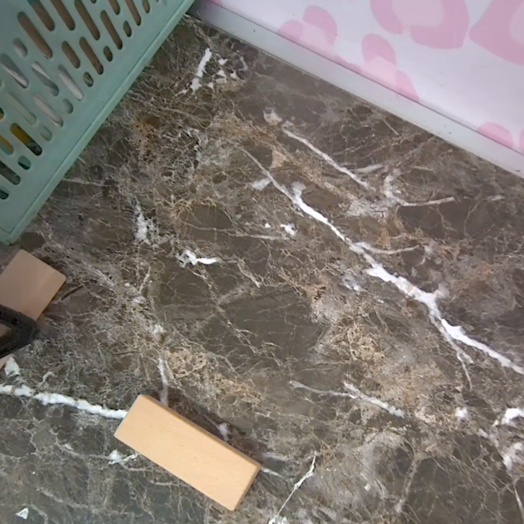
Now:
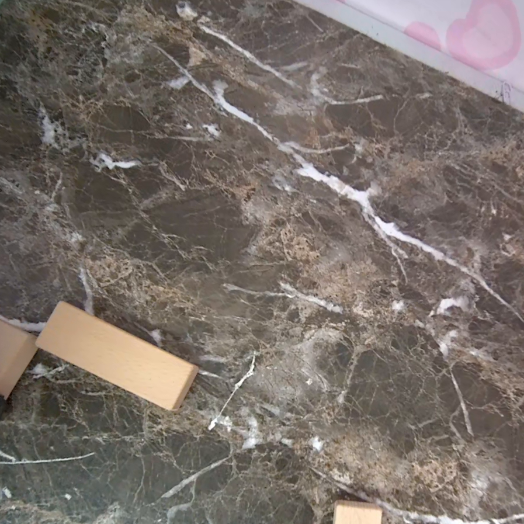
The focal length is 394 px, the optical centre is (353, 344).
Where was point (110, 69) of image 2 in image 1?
[200, 171]
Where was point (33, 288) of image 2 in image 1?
[116, 376]
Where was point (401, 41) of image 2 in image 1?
[473, 140]
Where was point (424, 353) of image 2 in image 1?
[487, 465]
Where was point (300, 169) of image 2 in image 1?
[370, 269]
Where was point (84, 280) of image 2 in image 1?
[162, 370]
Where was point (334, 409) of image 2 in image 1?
[391, 518]
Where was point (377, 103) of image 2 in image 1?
[448, 205]
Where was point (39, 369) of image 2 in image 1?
[114, 455]
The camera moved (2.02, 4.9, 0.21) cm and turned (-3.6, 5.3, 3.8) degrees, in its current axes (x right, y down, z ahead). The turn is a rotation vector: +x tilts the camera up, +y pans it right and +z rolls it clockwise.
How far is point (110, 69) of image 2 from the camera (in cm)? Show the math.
In image 1: (200, 171)
Lens distortion: small, but non-square pixels can throw off triangulation
Estimated depth ≈ 28.2 cm
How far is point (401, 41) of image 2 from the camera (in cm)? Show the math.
In image 1: (473, 140)
Lens distortion: small, but non-square pixels can throw off triangulation
Estimated depth ≈ 31.8 cm
